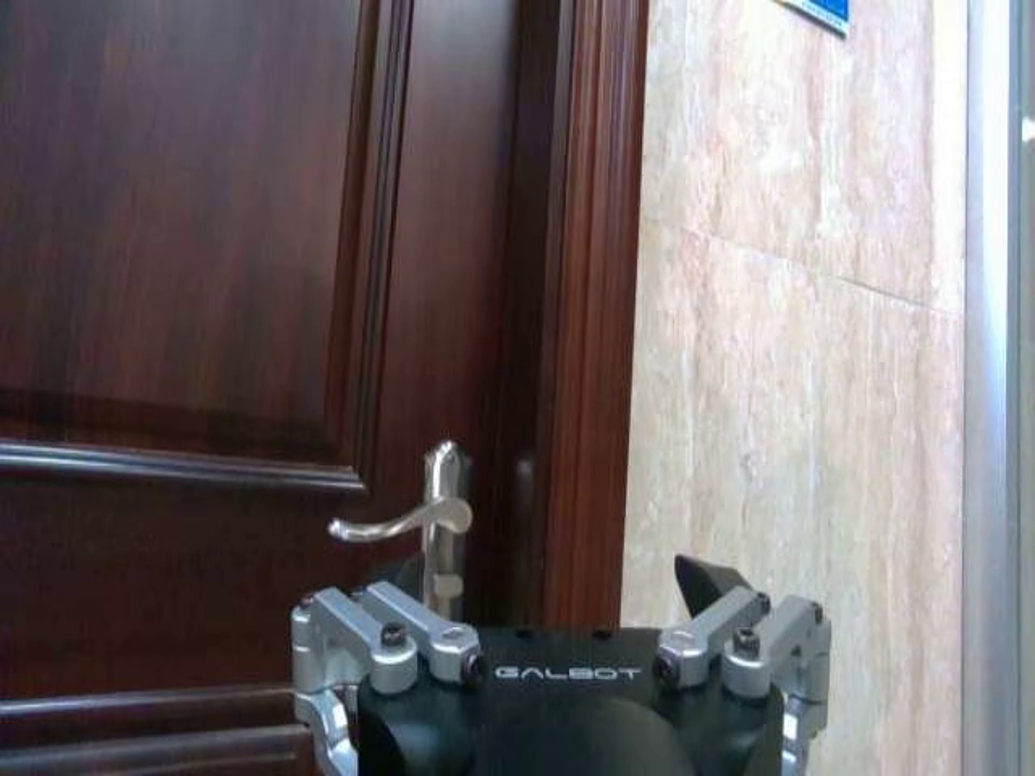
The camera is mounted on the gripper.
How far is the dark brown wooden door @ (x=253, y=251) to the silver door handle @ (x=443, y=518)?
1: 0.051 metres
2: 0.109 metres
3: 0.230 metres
3
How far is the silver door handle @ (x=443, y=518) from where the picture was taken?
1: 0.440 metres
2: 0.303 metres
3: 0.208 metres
1
